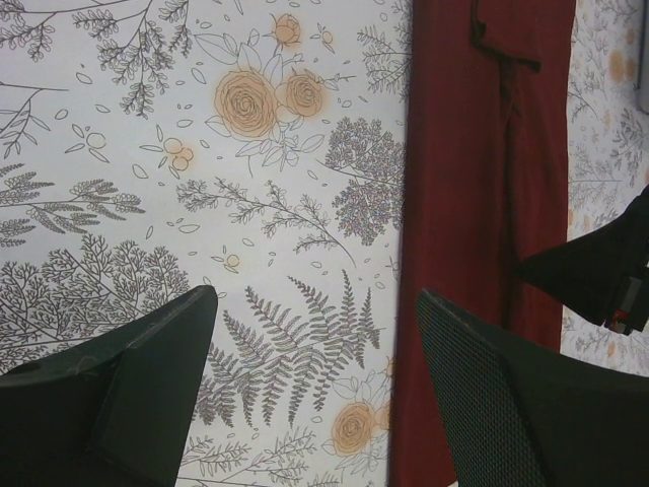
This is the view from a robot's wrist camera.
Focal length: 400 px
the maroon cloth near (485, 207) left or right of hand: Right.
the maroon cloth depth from viewpoint: 352 millimeters.
